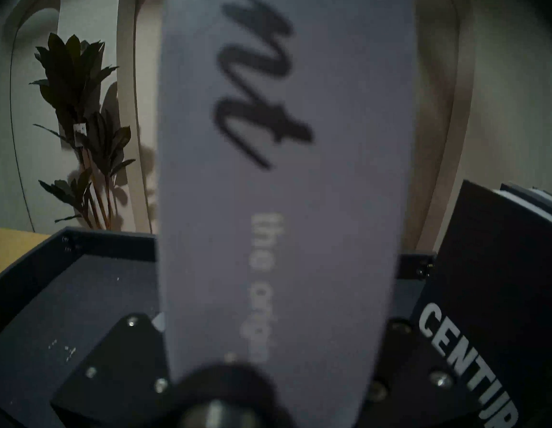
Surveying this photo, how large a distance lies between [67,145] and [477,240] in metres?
1.944

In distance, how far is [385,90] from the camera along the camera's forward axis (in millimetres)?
56

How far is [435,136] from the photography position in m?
1.466

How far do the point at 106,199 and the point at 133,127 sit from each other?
49.7 cm

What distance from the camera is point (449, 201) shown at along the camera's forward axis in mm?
1425

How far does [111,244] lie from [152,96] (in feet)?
4.541

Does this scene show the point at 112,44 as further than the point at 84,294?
Yes

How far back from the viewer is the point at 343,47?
5.4 cm

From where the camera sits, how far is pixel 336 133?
0.055m

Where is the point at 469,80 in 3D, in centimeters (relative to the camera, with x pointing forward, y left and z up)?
(118.2, -117.0, 80.0)

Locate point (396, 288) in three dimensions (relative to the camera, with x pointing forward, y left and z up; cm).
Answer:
(36.3, -19.4, -11.9)

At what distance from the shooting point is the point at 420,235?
5.632 ft

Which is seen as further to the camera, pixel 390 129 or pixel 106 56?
pixel 106 56

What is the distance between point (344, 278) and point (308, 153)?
1.21 inches

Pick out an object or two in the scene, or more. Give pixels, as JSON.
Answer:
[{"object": "Century book", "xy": [501, 296]}]

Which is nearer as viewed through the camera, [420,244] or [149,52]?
[149,52]

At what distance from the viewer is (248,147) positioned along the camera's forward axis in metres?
0.054

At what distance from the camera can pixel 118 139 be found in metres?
1.230
